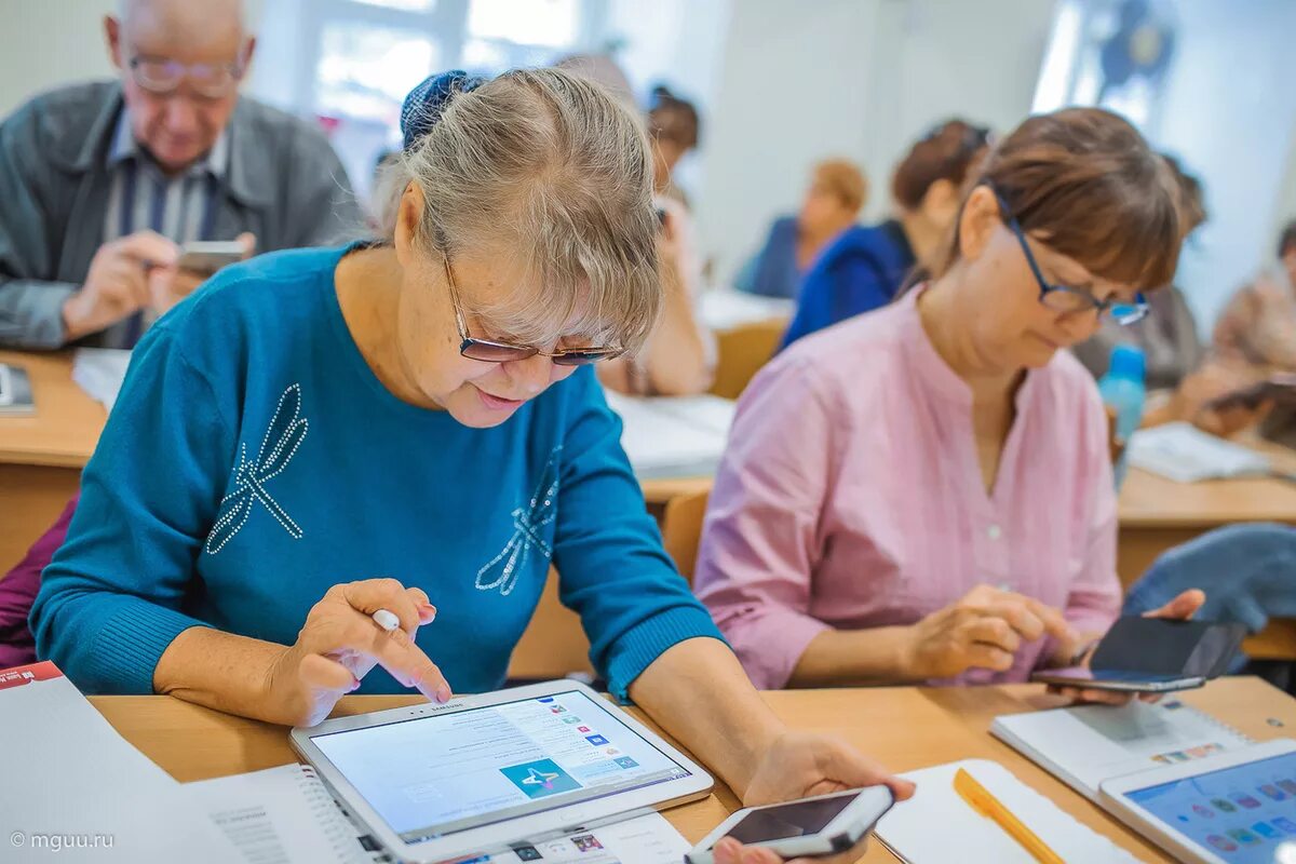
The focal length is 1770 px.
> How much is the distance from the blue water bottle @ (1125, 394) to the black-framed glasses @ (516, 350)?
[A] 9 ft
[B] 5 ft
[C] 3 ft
C
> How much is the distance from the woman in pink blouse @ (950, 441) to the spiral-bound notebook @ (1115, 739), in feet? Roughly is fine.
1 ft
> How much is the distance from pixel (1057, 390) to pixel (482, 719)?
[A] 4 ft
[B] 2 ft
B
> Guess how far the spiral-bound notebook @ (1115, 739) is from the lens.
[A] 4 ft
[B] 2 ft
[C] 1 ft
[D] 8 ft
A
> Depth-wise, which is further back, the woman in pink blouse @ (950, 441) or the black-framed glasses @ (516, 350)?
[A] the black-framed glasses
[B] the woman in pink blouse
B
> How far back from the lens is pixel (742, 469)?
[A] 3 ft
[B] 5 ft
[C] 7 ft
B
